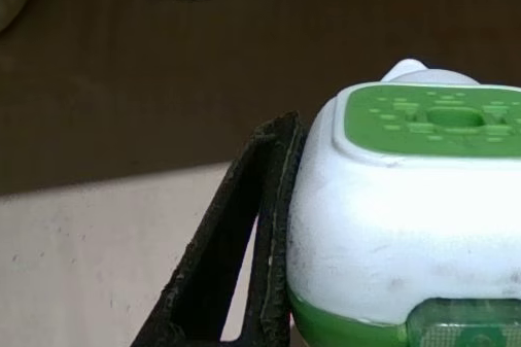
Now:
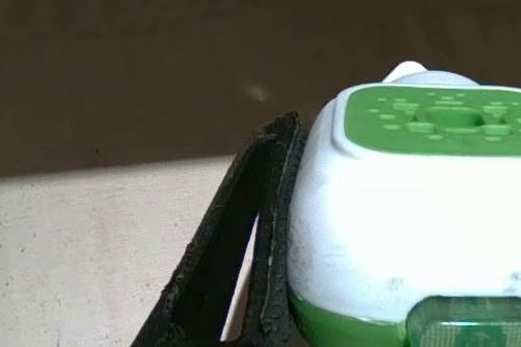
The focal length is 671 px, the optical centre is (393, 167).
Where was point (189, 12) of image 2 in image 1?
[205, 53]
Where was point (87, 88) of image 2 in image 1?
[128, 116]
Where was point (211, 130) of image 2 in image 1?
[223, 142]
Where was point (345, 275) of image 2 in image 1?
moved
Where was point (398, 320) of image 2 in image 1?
moved
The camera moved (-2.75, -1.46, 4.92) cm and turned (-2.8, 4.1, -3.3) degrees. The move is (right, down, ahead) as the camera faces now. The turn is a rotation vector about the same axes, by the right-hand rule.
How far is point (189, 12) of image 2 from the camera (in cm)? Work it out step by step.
Same point in image 1: (205, 53)
Lens distortion: small
With the camera's turn undone = (205, 53) rotated by (2.8, -4.1, 3.3) degrees = (158, 3)
Shift in x = 158 − 189 = -31 px
Pixels from centre = 158 − 393 = -235 px
Depth = (focal length × move right − pixels from centre × move ahead) / shift = (671 × (-2.75) − (-235) × 4.92) / (-31) = (-1845.25 − (-1156.2)) / (-31) = -689.05 / (-31) = 22.2 cm
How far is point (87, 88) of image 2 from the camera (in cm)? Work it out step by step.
Same point in image 1: (128, 116)
Lens distortion: small
With the camera's turn undone = (128, 116) rotated by (2.8, -4.1, 3.3) degrees = (74, 64)
Shift in y = 64 − 88 = -24 px
Pixels from centre = 64 − 167 = -103 px
Depth = (focal length × move down − pixels from centre × move ahead) / shift = (671 × (-1.46) − (-103) × 4.92) / (-24) = (-979.66 − (-506.76)) / (-24) = -472.9 / (-24) = 19.7 cm
